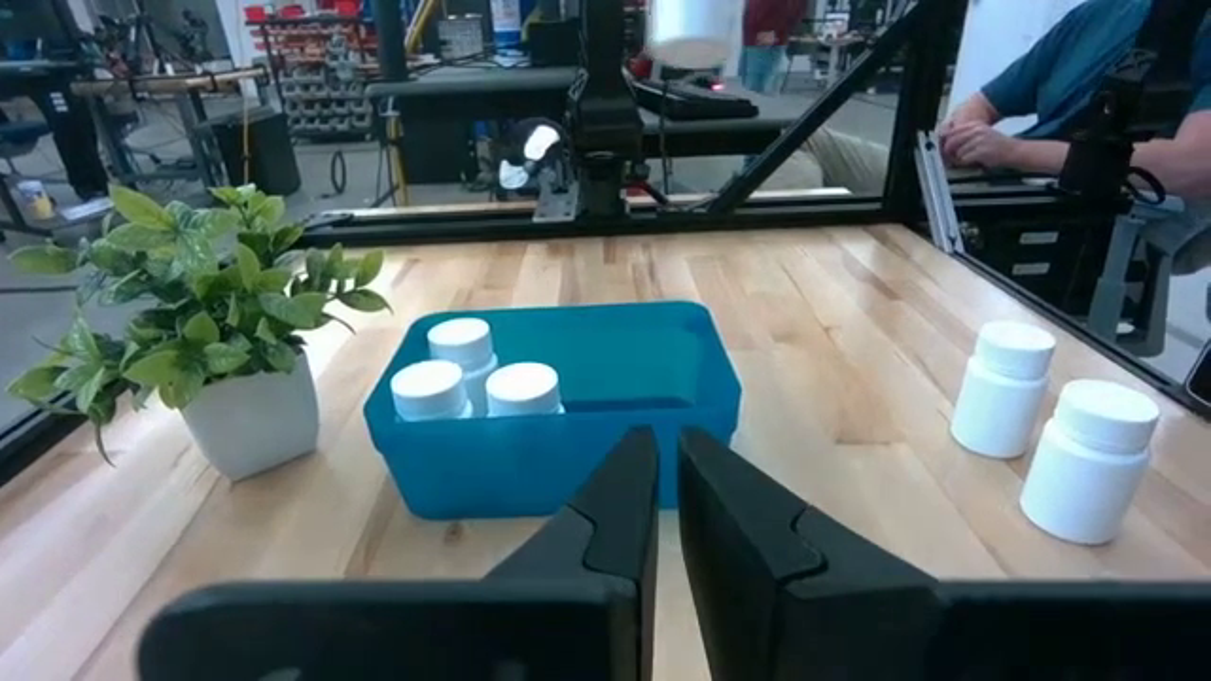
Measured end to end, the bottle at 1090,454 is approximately 7.8 cm.
